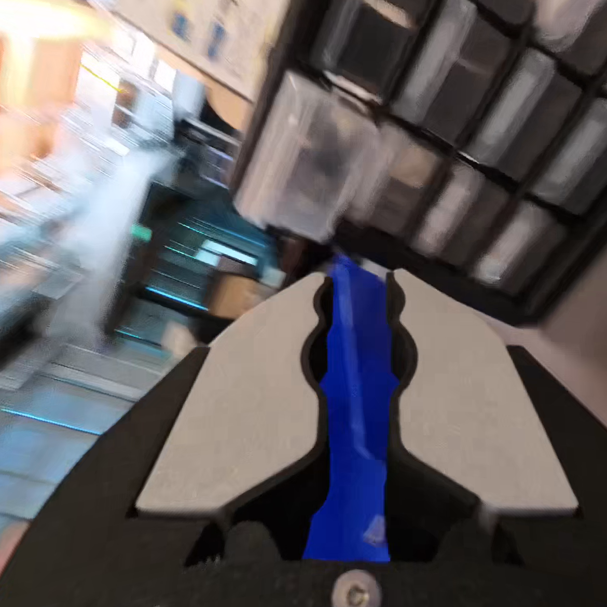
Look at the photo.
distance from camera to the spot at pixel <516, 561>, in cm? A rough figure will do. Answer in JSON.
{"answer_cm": 5}
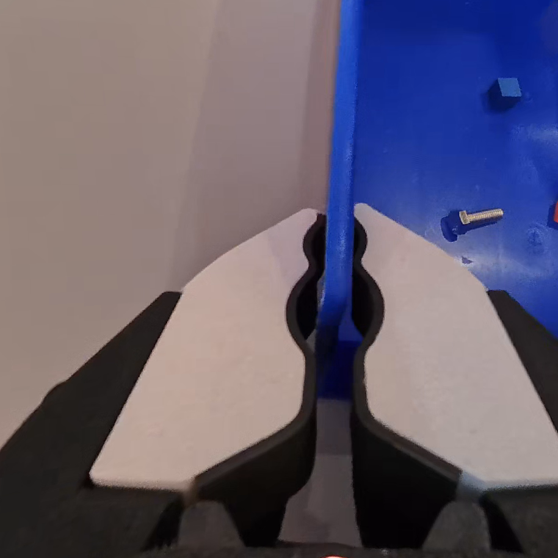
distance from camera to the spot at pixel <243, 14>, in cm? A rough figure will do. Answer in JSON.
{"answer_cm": 22}
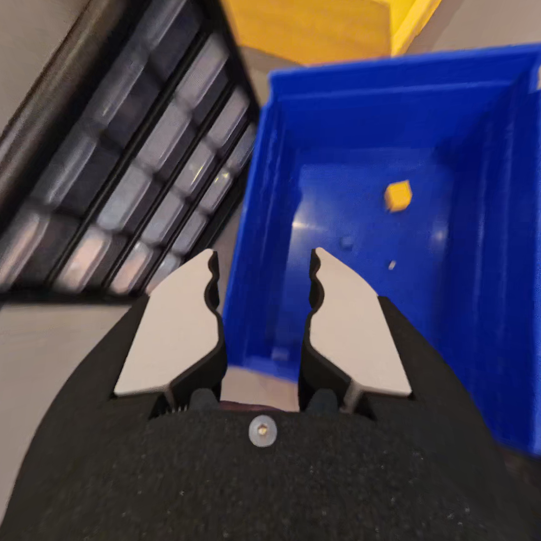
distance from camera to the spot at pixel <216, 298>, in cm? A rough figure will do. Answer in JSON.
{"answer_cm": 11}
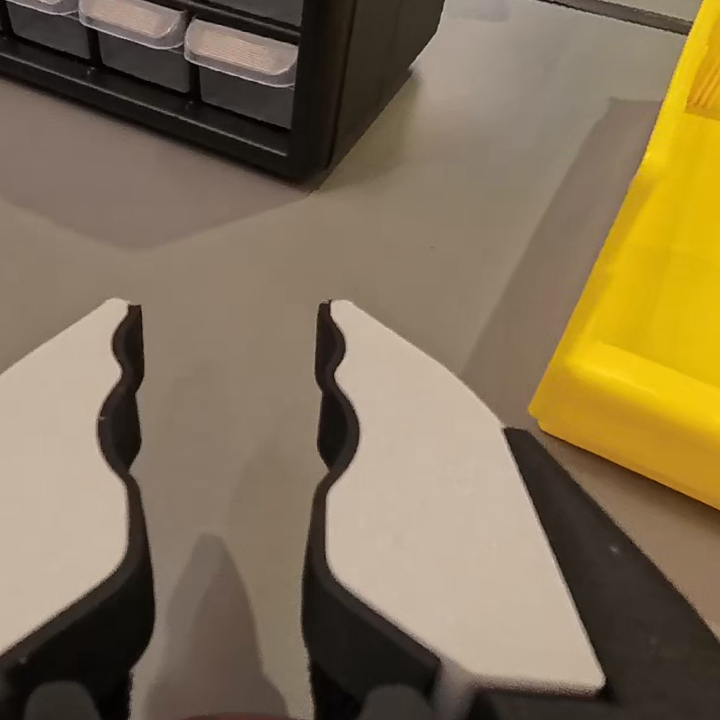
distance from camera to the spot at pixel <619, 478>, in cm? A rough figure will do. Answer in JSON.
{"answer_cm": 23}
